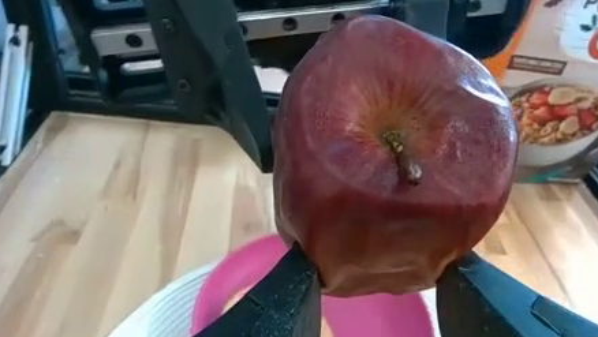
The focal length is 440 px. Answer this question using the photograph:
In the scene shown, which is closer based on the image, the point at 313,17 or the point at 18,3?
the point at 313,17

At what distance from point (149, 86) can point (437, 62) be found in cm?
14.4

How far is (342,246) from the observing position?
0.09 meters

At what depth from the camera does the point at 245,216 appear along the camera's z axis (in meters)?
0.48

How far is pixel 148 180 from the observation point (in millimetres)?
500

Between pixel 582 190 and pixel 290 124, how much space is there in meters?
0.65

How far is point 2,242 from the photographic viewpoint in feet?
1.36

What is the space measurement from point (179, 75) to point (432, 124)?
0.376ft

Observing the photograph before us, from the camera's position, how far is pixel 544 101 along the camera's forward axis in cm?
50.2

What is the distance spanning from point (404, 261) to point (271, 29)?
0.416 feet

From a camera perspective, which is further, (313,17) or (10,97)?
(10,97)

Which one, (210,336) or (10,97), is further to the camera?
(10,97)

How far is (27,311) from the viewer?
0.36 m

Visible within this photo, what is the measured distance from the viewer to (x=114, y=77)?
0.20 m

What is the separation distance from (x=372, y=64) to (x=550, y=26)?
0.45 m

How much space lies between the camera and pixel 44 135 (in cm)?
53.6

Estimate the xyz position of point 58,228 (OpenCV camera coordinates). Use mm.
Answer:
(-219, 56, 434)

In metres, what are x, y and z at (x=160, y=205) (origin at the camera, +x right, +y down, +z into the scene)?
(-0.139, 0.038, 0.472)

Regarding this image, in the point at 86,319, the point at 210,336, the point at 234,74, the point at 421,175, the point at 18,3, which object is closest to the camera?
the point at 210,336

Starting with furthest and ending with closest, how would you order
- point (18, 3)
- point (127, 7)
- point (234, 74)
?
point (18, 3)
point (127, 7)
point (234, 74)

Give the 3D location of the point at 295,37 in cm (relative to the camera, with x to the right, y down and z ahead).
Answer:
(-0.1, -5.6, 19.6)

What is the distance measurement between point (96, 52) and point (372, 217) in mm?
143

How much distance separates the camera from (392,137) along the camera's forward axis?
87 mm
